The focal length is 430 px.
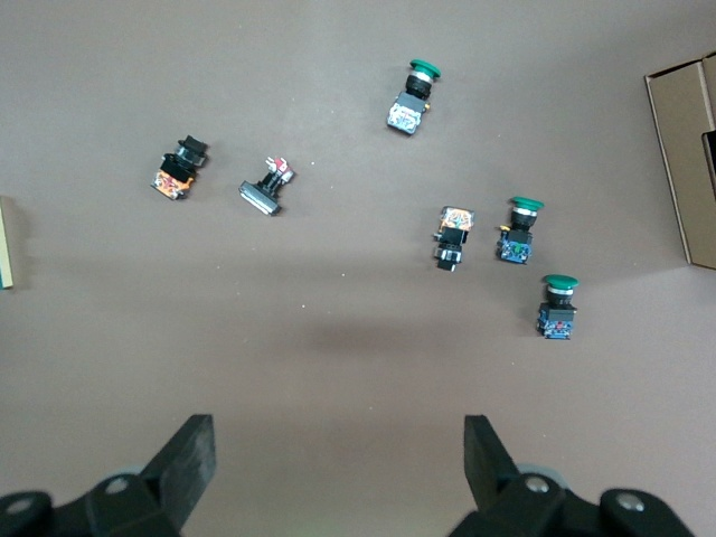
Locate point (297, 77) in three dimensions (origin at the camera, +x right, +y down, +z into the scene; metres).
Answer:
(-0.076, -0.230, 0.515)

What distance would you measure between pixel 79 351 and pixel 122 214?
0.665 ft

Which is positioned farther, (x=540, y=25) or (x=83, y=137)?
(x=83, y=137)

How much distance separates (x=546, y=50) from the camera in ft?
1.65

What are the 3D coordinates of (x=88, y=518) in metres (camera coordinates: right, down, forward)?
(-0.061, 0.056, 0.096)

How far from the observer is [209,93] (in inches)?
20.49

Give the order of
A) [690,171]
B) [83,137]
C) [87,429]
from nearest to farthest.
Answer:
[690,171] → [83,137] → [87,429]

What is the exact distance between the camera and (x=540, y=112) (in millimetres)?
517

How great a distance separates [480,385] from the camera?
0.58 metres

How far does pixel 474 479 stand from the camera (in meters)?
0.14

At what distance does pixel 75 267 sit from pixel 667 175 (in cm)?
76.1

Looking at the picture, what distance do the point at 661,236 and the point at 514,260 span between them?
19.5 centimetres

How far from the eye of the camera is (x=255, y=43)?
50.9cm

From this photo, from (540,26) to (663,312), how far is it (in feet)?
1.29

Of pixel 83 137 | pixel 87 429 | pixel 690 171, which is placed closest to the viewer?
pixel 690 171

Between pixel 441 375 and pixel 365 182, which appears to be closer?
pixel 365 182

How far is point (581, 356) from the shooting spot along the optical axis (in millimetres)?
573

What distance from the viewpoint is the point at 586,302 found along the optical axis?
560 millimetres

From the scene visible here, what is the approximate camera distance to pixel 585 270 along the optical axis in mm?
551

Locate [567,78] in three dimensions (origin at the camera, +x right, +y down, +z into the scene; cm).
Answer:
(24.6, -22.7, 51.0)

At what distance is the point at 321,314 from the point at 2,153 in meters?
0.45

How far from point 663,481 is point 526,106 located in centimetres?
55.2

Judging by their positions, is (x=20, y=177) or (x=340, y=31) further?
(x=20, y=177)
